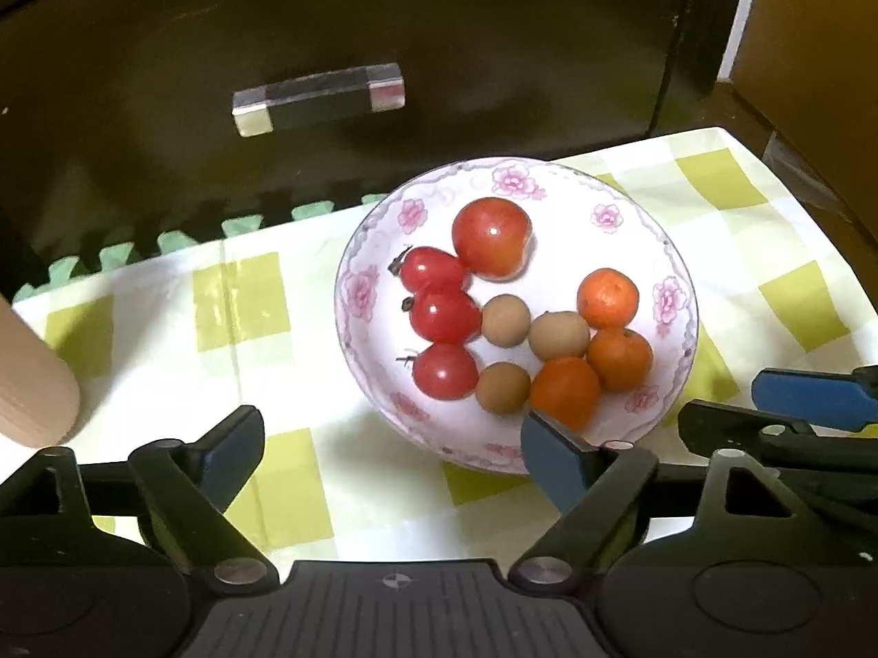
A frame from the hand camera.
The camera sees the big red tomato at x=491, y=233 at a depth of 254 millimeters.
The camera sees the white flowered plate at a depth of 284 millimeters.
Edge to edge, the big red tomato at x=491, y=233 spans 39 millimeters.
